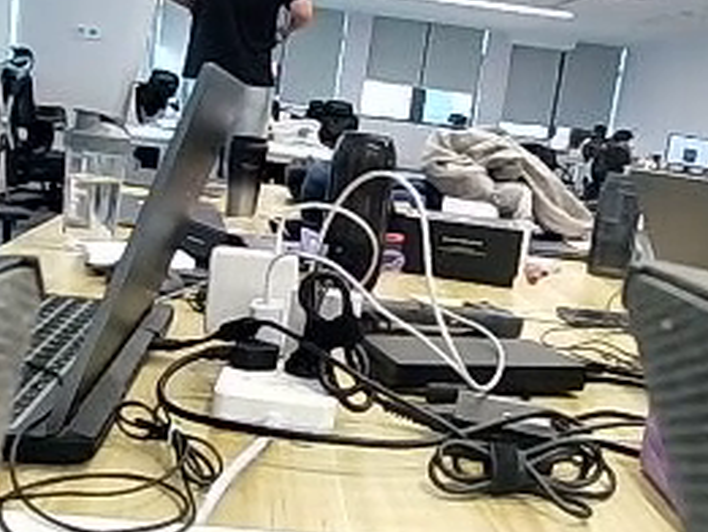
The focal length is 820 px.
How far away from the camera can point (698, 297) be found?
83 mm

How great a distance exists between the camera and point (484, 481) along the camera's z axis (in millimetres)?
549

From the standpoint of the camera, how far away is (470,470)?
0.570 metres

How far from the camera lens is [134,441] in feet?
1.817

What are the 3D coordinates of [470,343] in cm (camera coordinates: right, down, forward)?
(11.9, 7.8, 83.9)

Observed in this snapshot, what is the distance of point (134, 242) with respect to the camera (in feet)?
1.566

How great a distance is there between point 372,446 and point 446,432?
0.056 meters

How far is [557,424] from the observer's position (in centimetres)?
63.5

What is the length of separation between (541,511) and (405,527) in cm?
10.1

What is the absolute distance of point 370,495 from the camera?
0.526m

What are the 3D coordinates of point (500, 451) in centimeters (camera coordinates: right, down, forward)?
(9.8, 12.5, 55.6)

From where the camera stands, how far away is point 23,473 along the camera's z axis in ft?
1.574

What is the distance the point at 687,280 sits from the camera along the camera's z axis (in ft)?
0.279

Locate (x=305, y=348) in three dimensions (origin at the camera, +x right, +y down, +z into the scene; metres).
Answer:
(-0.039, 0.064, 0.636)
